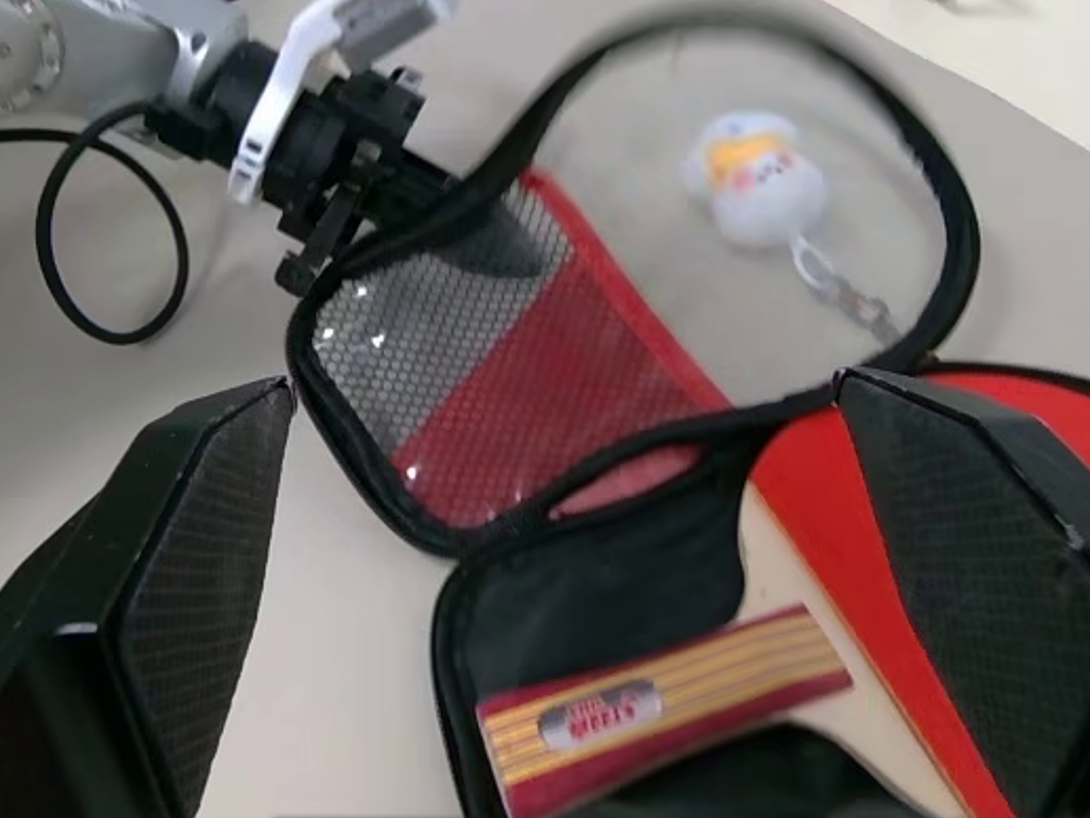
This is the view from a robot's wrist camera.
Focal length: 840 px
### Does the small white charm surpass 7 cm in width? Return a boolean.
false

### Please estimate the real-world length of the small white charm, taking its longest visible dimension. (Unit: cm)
The length of the small white charm is about 6.3 cm.

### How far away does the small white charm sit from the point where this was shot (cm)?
The small white charm has a depth from the camera of 34.7 cm.

